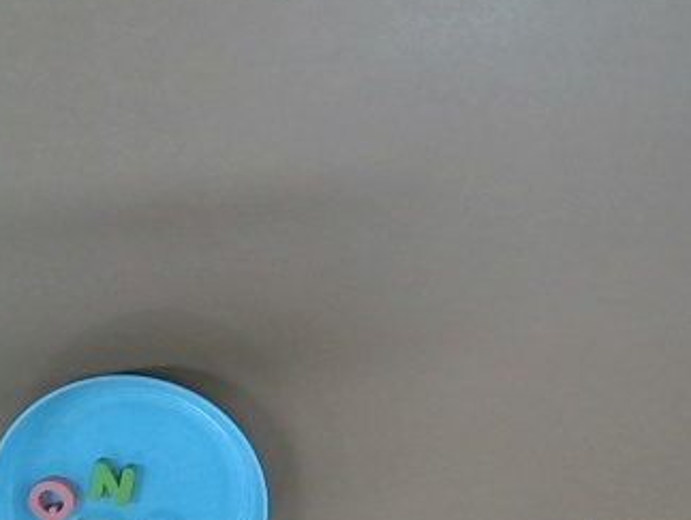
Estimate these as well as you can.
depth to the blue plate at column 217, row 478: 62 centimeters
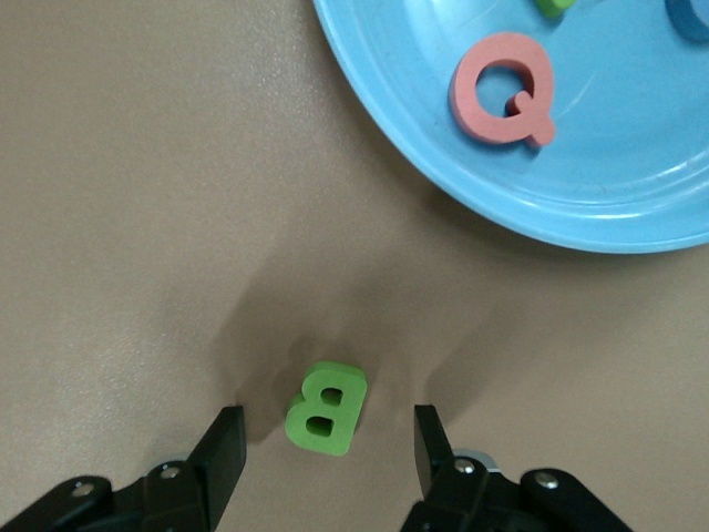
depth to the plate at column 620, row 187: 15 centimeters
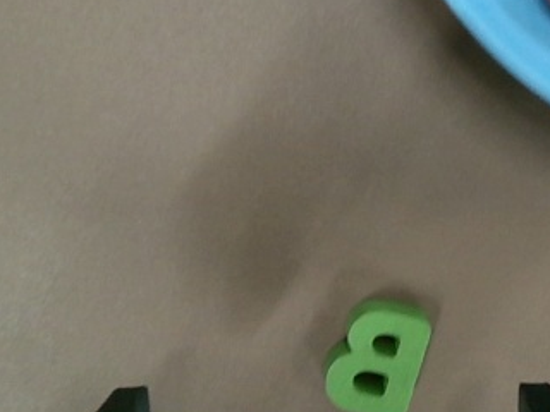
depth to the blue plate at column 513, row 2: 16 centimeters
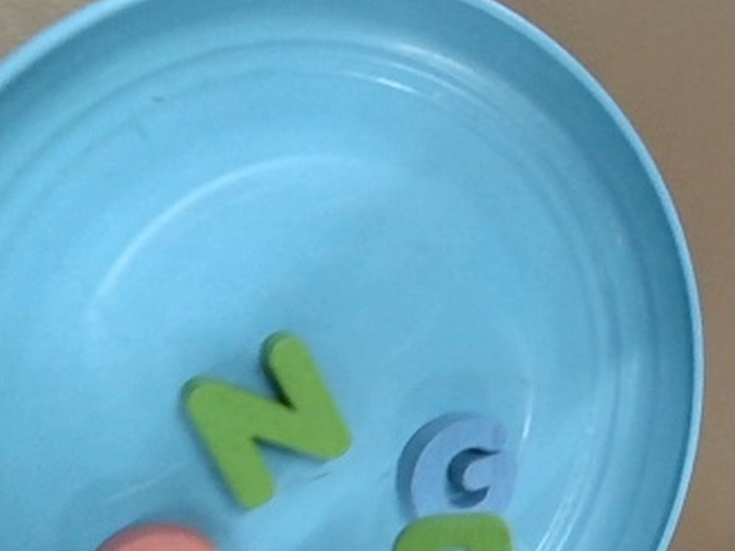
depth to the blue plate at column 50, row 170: 18 centimeters
